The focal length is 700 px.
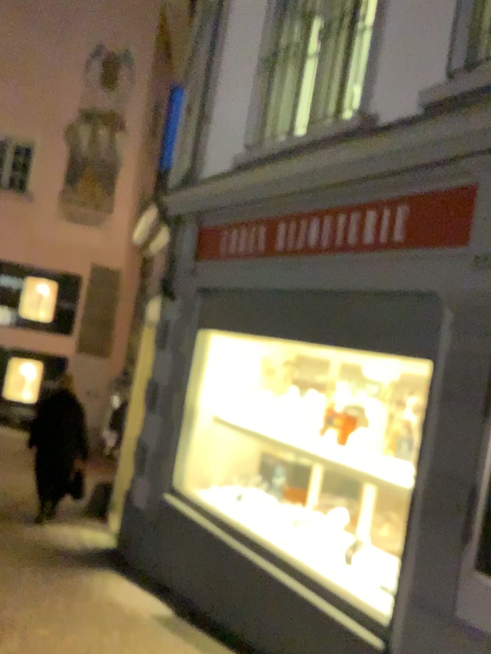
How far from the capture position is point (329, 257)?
13.3 ft

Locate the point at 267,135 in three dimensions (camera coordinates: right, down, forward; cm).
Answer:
(15, -127, 465)

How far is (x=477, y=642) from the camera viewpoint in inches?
106

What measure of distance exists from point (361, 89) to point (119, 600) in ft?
11.7

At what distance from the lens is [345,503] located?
450cm

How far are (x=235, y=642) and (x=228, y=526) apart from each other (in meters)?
0.87

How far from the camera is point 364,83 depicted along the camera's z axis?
3.97 meters

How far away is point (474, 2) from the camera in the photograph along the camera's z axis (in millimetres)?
3405

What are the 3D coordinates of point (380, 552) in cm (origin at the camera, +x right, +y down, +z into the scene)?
(81, 134, 410)

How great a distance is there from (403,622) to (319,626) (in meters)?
0.62

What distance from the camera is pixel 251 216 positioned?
4.92 meters

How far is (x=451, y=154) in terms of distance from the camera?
3.13 m

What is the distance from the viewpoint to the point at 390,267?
357cm

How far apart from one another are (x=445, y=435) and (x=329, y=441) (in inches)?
73.5

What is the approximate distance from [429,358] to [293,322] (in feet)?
4.07

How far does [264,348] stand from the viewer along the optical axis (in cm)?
463

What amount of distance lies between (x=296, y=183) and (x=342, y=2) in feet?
4.14

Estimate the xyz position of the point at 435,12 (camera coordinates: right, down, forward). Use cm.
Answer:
(97, -161, 358)
